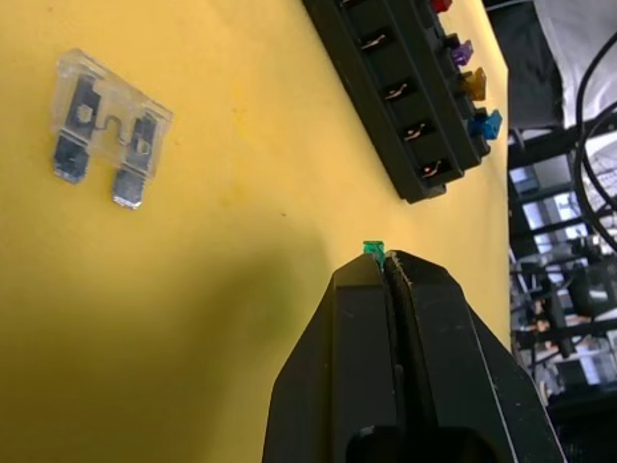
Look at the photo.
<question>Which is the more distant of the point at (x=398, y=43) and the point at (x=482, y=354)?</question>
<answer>point at (x=398, y=43)</answer>
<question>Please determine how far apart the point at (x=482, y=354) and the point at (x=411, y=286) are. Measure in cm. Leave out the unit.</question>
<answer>1.5</answer>
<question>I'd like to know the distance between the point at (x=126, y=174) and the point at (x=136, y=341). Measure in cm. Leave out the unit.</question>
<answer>2.6</answer>
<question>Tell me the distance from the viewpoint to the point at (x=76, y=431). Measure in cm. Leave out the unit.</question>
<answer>6.9</answer>
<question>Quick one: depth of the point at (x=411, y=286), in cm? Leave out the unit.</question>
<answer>7.6</answer>
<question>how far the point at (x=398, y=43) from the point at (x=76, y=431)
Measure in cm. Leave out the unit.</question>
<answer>13.8</answer>
